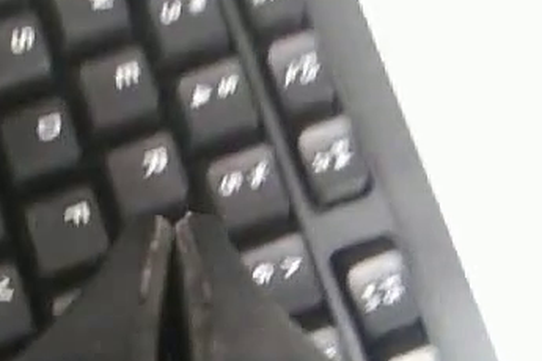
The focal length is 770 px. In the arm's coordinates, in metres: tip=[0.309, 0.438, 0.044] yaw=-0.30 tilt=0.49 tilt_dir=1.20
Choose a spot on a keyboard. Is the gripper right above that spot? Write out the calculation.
Keyboard: pixel (18, 5)
Spot straight below the gripper: (157, 286)
Error right in the picture ~ -0.032 m
Error up in the picture ~ 0.058 m
Picture right, in the arm's axes = (cos(yaw), sin(yaw)) = (cos(-0.30), sin(-0.30)) = (0.955, -0.296)
Picture up, in the arm's axes = (-sin(yaw), cos(yaw)) = (0.296, 0.955)
Move = error right * picture right + error up * picture up = -0.032 * (0.955, -0.296) + 0.058 * (0.296, 0.955) = (-0.013, 0.065) m
Target = tip + move = (0.309, 0.438) + (-0.013, 0.065) = (0.296, 0.503) m
Distance to move = sqrt((-0.013)**2 + 0.065**2) = 0.066 m
Lined up (within 0.02 m)? 0.066 >= 0.02, so no
